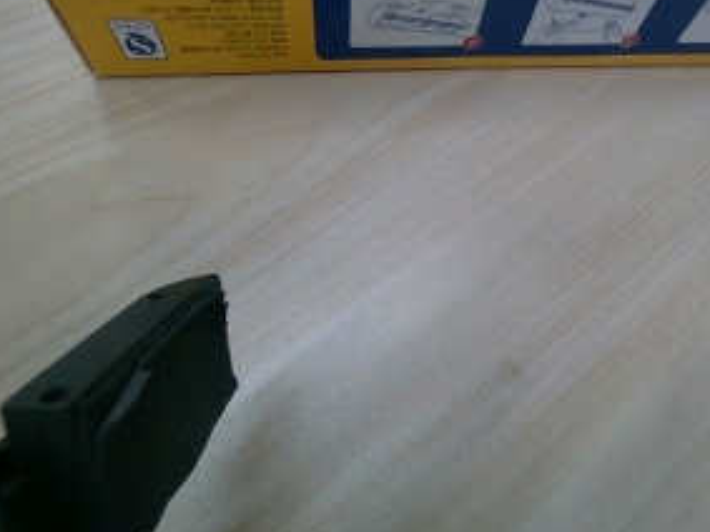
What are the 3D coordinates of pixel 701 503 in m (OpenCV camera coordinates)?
(0.082, 0.056, 0.120)

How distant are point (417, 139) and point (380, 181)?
0.062 feet

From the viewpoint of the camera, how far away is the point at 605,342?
0.135 metres

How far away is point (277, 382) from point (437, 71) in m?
0.106

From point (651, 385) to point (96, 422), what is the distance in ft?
0.406

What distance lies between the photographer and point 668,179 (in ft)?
0.513

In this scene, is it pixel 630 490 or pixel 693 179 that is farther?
pixel 693 179

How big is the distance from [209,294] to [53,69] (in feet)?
0.372

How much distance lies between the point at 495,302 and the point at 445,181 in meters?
0.038

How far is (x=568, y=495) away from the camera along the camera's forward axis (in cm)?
12.0

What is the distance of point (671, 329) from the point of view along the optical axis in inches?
5.38

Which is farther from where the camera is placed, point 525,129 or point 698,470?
point 525,129

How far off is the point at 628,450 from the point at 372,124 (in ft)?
0.365

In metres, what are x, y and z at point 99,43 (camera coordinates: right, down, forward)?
(-0.067, -0.059, 0.152)

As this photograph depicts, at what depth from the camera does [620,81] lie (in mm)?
171

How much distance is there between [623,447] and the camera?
124 millimetres

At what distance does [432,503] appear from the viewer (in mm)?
120

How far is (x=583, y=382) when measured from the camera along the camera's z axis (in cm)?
13.1

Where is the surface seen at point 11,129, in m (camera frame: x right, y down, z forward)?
(-0.090, -0.036, 0.156)

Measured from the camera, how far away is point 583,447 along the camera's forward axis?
0.124 meters

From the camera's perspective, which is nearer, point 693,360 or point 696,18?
point 693,360
